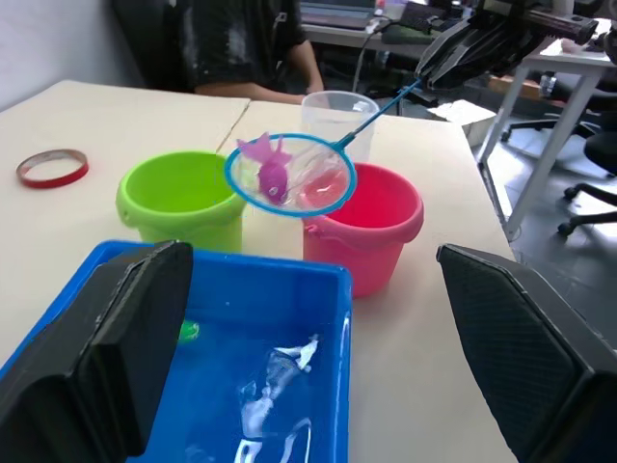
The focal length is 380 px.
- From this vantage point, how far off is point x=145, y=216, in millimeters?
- 295 mm
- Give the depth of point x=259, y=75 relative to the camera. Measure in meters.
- 0.941 m
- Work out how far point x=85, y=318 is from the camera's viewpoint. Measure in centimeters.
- 5.8 cm
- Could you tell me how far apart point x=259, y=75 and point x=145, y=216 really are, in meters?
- 0.748 m
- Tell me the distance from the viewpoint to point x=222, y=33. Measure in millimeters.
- 856 mm
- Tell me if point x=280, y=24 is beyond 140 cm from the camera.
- Nope
